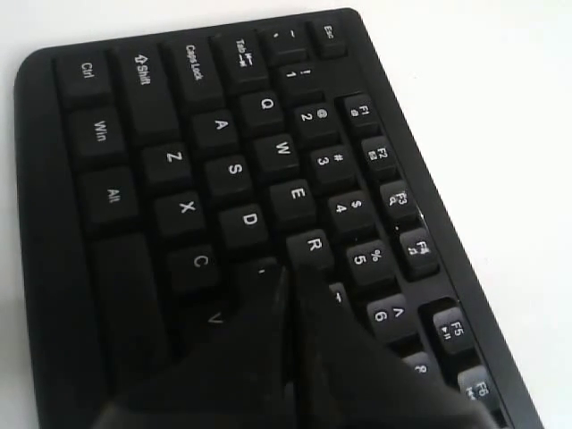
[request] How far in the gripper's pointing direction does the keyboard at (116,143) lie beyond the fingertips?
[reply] Moving straight along its axis, the tool tip reaches the level of the keyboard at (116,143) after 4.7 centimetres.
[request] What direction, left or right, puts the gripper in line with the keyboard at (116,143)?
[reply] From the hand's current position, the keyboard at (116,143) is to the left.
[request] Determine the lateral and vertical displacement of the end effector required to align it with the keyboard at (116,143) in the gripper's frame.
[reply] To line the gripper up with the keyboard at (116,143) in its own frame, it should move 5.8 centimetres to the left and 3.8 centimetres up.
